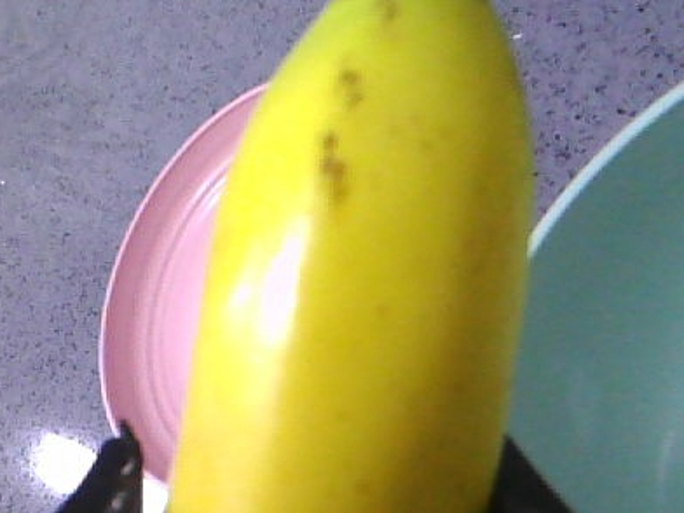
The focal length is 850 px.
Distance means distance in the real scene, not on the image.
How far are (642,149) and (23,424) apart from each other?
0.378 metres

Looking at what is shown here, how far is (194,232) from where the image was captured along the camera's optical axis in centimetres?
42.9

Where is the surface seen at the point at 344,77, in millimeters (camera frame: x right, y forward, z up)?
(0, 86, 18)

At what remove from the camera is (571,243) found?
210 mm

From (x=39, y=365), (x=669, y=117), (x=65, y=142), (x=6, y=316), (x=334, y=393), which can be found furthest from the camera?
(x=65, y=142)

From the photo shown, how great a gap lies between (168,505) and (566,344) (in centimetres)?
14.3

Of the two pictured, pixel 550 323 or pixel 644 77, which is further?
pixel 644 77

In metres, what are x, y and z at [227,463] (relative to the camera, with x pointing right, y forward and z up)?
(-0.011, 0.082, -0.020)

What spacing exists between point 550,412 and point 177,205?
0.265 meters

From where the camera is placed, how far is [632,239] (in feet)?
0.705

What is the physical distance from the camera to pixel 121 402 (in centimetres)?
39.5

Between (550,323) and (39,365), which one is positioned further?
(39,365)

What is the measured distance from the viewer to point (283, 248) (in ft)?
0.268

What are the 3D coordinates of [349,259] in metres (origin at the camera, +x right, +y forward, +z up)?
(0.001, 0.080, 0.000)

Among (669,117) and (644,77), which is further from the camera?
(644,77)

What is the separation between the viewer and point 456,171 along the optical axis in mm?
83

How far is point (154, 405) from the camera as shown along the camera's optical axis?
391 mm

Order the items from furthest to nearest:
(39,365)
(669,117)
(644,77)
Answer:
(39,365)
(644,77)
(669,117)

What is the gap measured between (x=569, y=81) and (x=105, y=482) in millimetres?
283

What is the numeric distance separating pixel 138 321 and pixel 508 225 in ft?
1.156

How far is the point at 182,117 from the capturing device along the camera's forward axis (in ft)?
1.613

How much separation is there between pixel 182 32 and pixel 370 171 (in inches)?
18.89

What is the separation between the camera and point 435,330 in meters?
0.081
